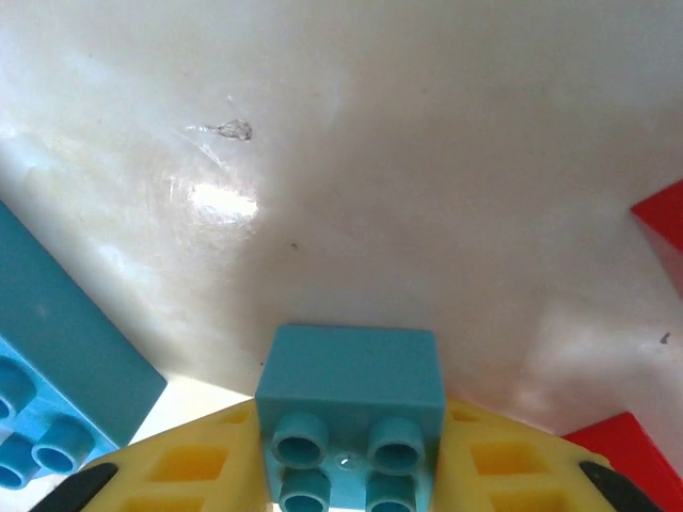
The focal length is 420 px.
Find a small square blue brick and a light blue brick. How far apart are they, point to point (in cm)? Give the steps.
Small square blue brick: at (352, 397), depth ≈ 6.9 cm
Light blue brick: at (79, 389), depth ≈ 8.1 cm
Offset in the image plane ≈ 5.3 cm
Depth offset = 8.1 − 6.9 = 1.2 cm
Distance = √(offset in the image plane² + depth offset²) = √(5.3² + 1.2²) = 5.4 cm
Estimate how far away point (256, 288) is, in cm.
8.4
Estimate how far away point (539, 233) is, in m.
0.071
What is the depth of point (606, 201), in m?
0.067
